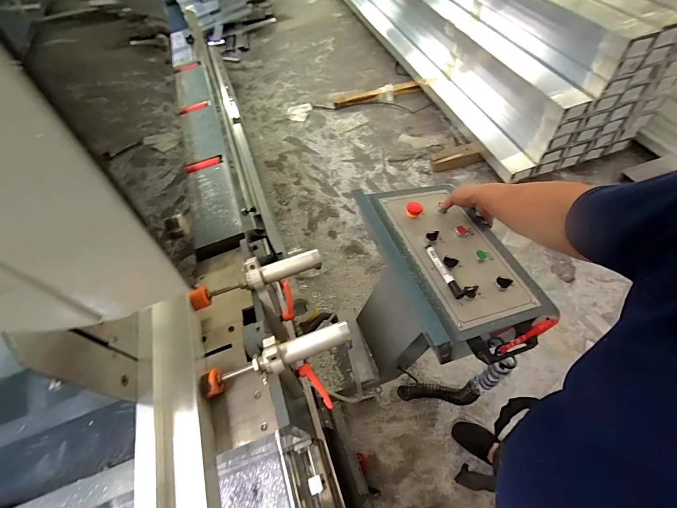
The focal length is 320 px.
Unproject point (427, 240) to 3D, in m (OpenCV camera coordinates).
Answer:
(0.195, -0.030, 0.693)

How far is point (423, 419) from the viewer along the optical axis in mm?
1271

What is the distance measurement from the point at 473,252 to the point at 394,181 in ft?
5.10

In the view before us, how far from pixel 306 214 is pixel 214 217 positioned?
1.25 meters

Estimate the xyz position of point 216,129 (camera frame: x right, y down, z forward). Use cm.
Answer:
(-38.2, -38.9, 99.4)

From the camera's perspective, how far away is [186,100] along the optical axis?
1.21 m

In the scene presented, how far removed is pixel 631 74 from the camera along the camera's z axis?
1511 millimetres

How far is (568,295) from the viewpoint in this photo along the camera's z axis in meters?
1.52

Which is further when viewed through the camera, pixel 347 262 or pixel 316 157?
pixel 316 157

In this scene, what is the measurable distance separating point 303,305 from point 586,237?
1.08 meters

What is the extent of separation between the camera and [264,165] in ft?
7.58

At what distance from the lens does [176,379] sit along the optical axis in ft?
1.73

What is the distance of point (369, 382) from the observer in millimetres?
962

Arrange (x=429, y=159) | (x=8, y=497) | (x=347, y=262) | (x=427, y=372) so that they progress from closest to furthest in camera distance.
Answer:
(x=8, y=497) → (x=427, y=372) → (x=347, y=262) → (x=429, y=159)

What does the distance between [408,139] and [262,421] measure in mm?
2277

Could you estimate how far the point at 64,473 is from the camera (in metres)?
0.66

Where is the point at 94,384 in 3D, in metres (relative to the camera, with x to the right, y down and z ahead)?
(-0.348, 0.185, 0.452)

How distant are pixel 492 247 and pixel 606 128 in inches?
66.81

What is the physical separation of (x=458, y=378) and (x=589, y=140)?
1549 mm

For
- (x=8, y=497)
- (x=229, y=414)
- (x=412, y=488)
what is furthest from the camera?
(x=412, y=488)

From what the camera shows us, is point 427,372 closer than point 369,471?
No

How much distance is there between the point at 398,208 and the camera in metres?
0.76

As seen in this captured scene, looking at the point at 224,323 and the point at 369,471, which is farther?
the point at 369,471
